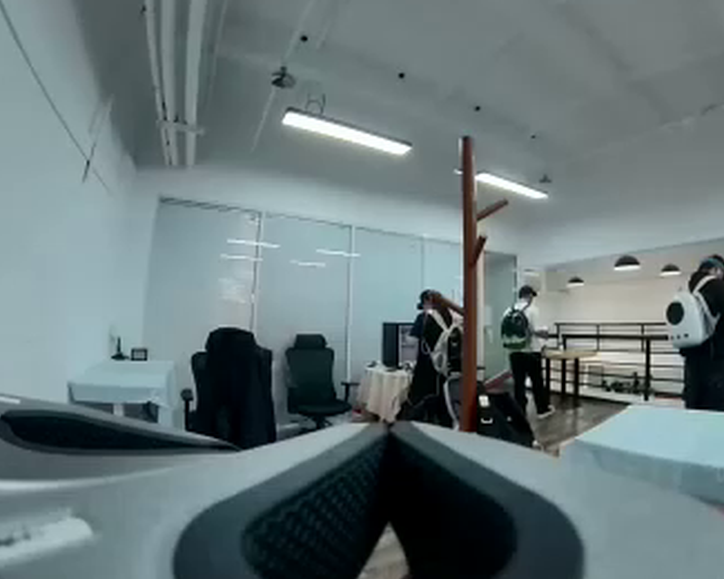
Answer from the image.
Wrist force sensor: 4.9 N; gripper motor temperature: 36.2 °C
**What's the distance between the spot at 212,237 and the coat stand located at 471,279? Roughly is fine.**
3.1 meters

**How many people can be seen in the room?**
Three people

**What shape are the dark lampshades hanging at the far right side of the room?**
Dome-shaped

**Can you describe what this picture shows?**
An office-like room with people wearing backpacks, dark chairs, cloth-covered tables and a wooden coat stand, seen past the dark and grey parts of a gripper.

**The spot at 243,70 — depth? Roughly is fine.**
2.7 meters

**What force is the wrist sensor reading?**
The wrist force sensor reads 4.9 N.

